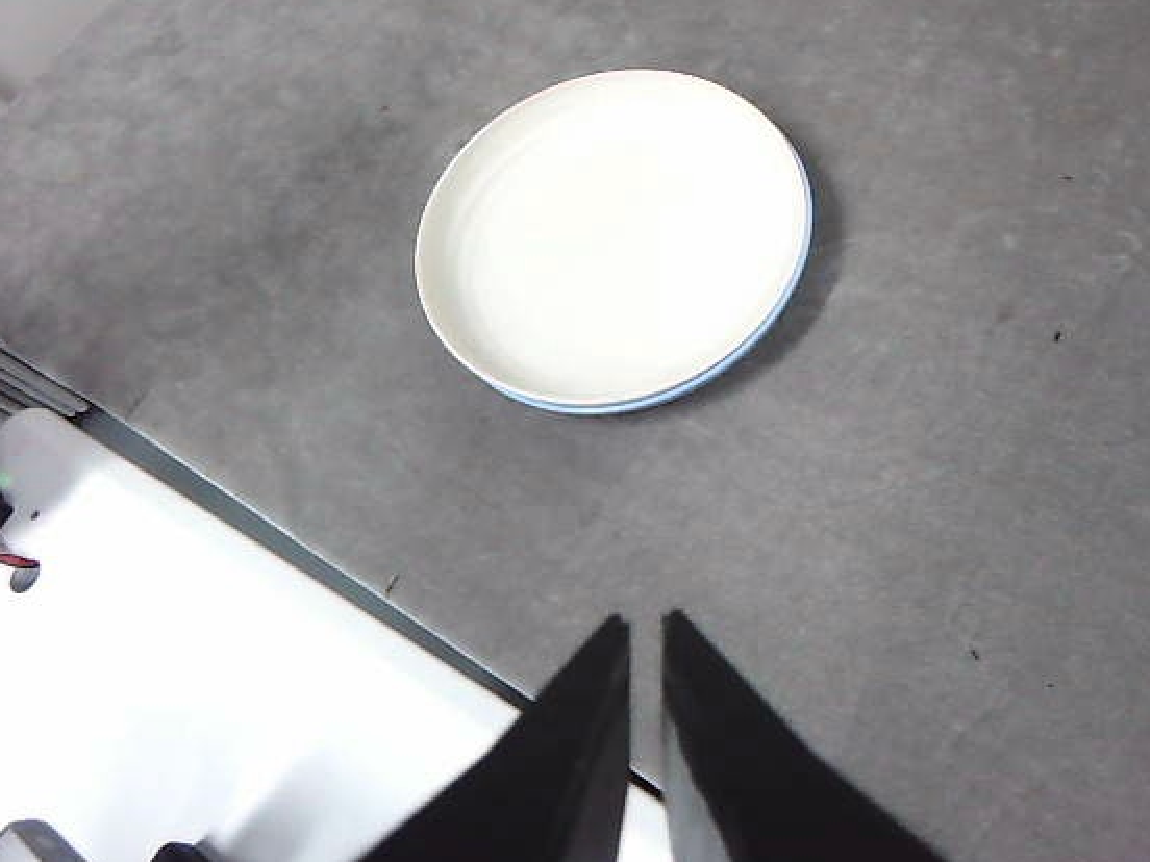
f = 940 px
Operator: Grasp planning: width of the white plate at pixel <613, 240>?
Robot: Roughly 19.6 centimetres.
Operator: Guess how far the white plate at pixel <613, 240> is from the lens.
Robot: Close to 49.6 centimetres.
